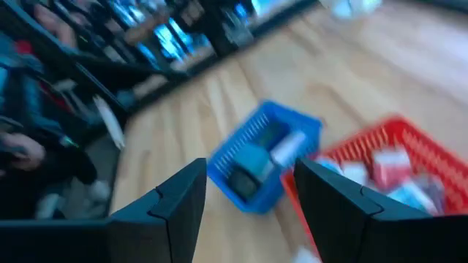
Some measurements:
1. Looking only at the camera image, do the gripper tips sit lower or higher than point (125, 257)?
higher
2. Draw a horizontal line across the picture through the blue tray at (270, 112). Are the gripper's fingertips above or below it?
below
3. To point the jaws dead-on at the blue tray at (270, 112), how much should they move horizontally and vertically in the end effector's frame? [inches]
right: 2.0 / down: 2.1
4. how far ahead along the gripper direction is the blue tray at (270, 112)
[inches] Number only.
10.9
